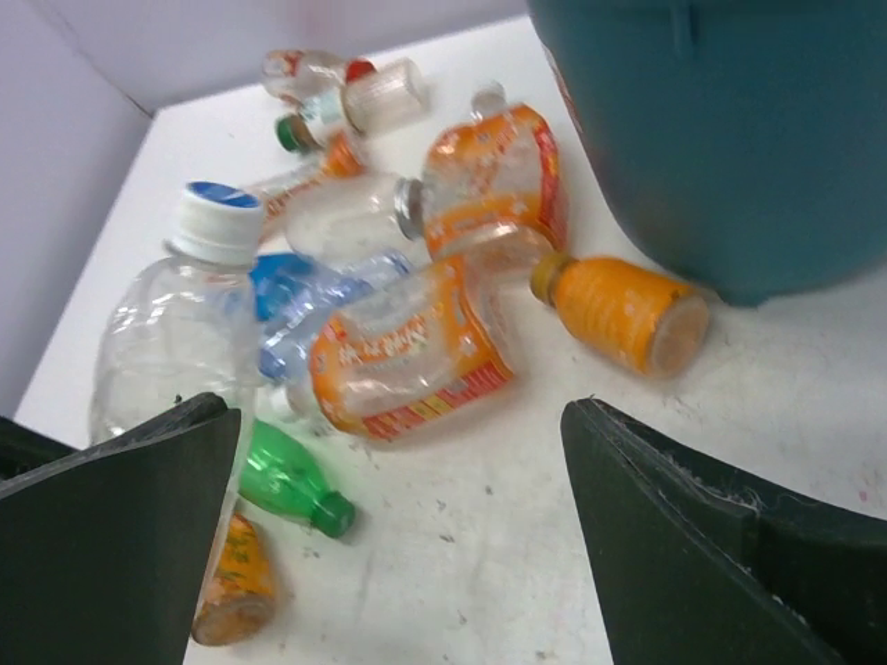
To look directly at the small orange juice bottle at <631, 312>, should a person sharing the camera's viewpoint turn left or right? right
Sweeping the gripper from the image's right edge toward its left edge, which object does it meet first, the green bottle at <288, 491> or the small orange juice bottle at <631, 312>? the small orange juice bottle
